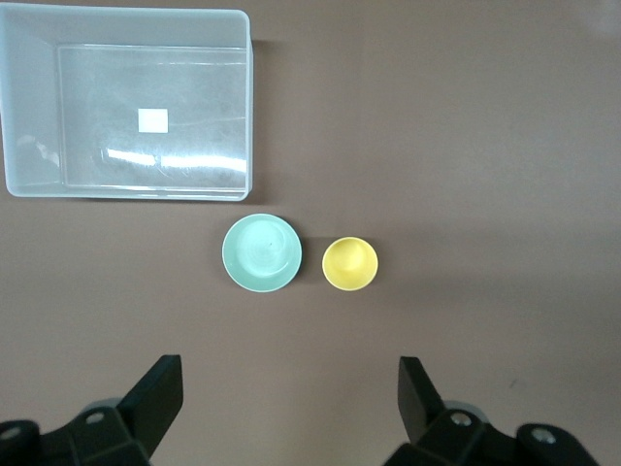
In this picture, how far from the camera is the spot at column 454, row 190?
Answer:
Approximately 23.6in
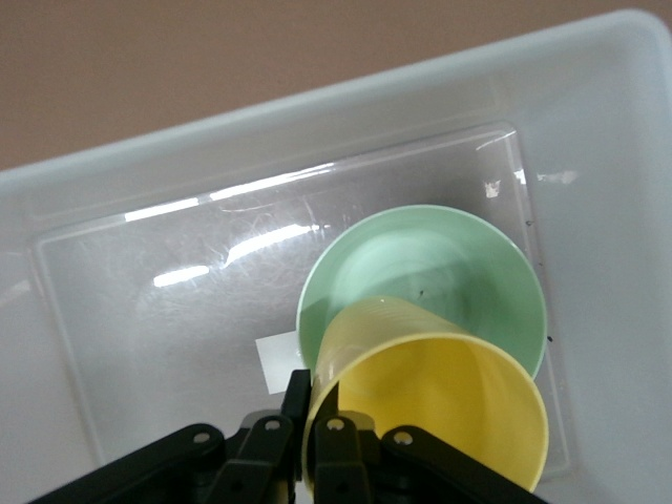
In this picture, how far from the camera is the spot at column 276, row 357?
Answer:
Approximately 9.8in
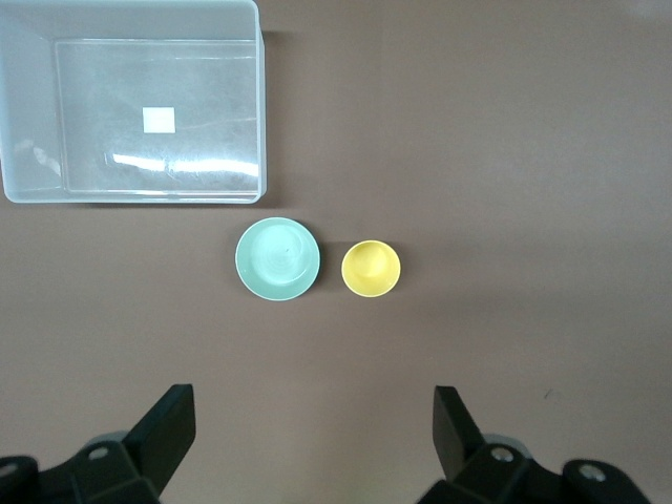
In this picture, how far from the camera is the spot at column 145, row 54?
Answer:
Approximately 22.6in
